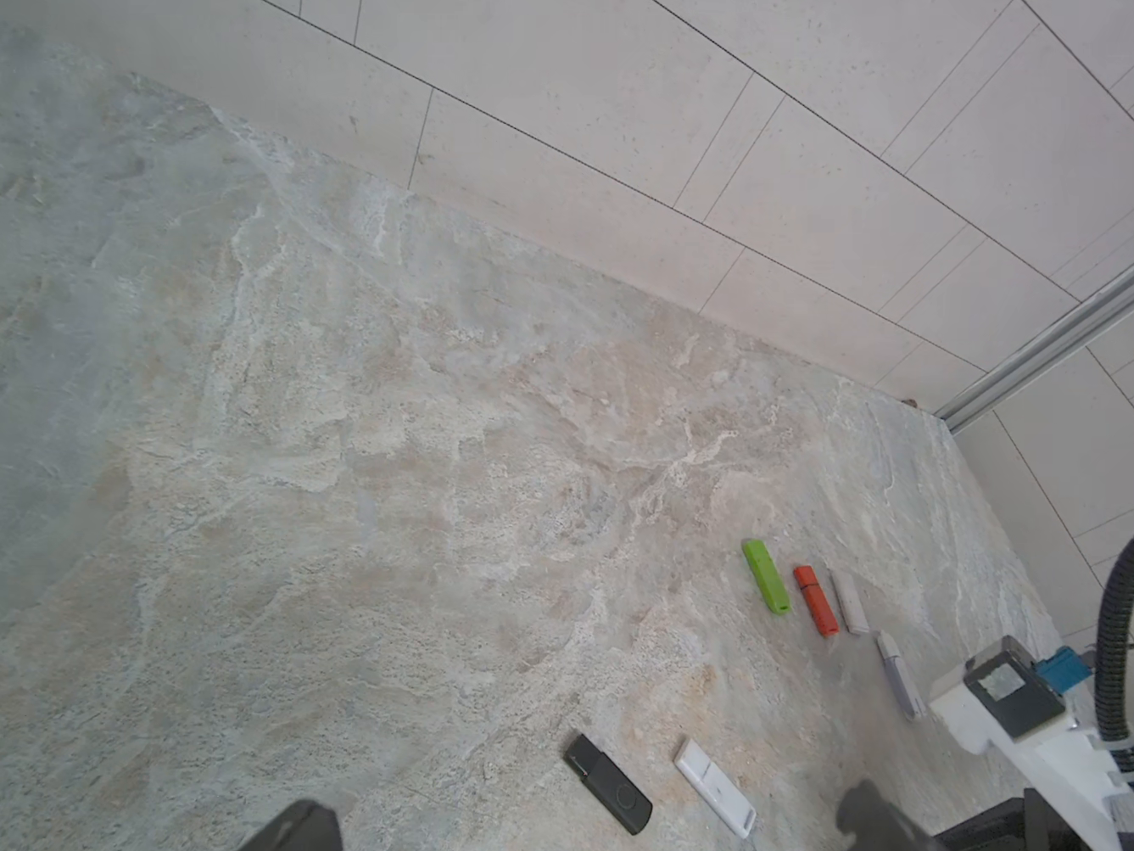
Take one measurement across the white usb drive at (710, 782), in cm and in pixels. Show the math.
Physical size ~ 5.8 cm
Edge pixels: (680, 748), (751, 827)
Size in pixels = sqrt((751 - 680)**2 + (827 - 748)**2) = 106 px
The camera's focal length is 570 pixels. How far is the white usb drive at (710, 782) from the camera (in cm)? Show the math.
Distance from the camera = focal length * physical size / size in pixels = 570 * 5.8 / 106 = 31.2 cm
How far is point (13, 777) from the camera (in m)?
0.19
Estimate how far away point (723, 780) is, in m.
0.33
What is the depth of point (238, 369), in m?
0.31
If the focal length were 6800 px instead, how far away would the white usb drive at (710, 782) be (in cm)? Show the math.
Distance from the camera = focal length * physical size / size in pixels = 6800 * 5.8 / 106 = 372.1 cm
